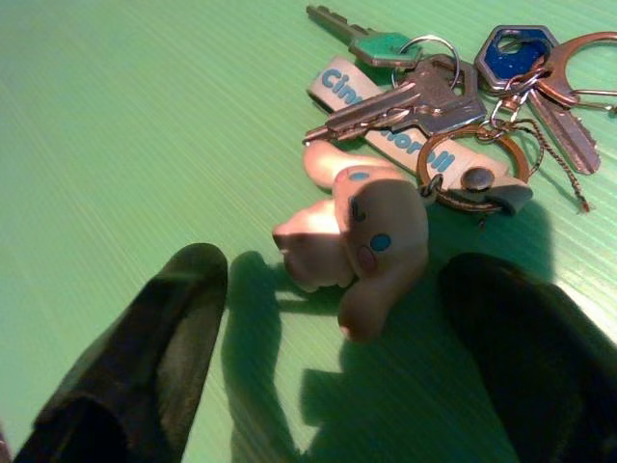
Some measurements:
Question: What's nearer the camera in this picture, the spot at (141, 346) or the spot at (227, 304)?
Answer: The spot at (141, 346)

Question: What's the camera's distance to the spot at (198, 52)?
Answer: Approx. 157 mm

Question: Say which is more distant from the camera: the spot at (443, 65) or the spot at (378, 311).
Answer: The spot at (443, 65)

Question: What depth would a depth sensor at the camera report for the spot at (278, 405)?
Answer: Approx. 105 mm

